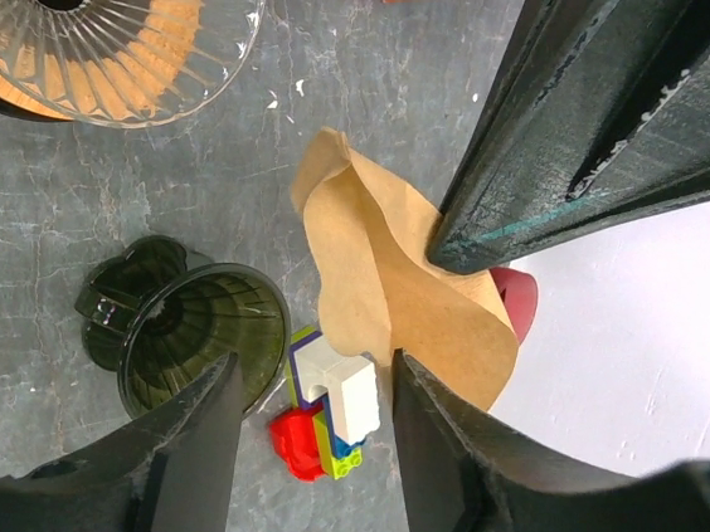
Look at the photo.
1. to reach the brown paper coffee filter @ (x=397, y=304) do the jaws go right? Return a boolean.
true
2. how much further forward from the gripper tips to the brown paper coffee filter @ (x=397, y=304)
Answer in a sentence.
Along the gripper's pointing direction, the brown paper coffee filter @ (x=397, y=304) lies ahead of the fingertips by 0.010 m.
